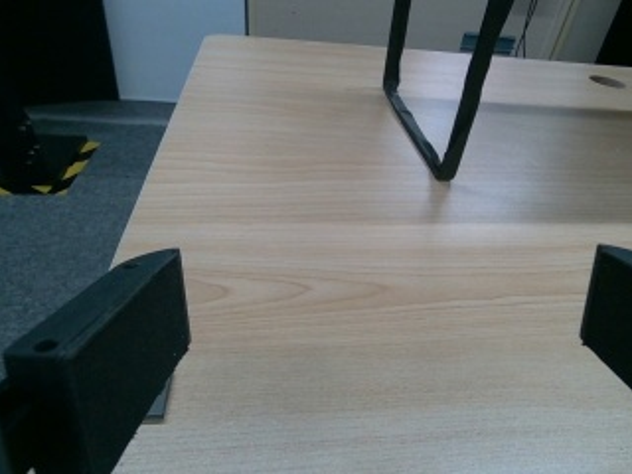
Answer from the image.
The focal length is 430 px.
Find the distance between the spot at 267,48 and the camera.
54.3 cm
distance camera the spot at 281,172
29.9 cm
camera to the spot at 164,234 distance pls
23.7 cm
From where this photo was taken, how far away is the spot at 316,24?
152.7 cm
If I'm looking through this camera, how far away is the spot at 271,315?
19.8 cm
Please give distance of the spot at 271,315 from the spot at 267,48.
44.2 cm
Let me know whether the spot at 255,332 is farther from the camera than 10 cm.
yes
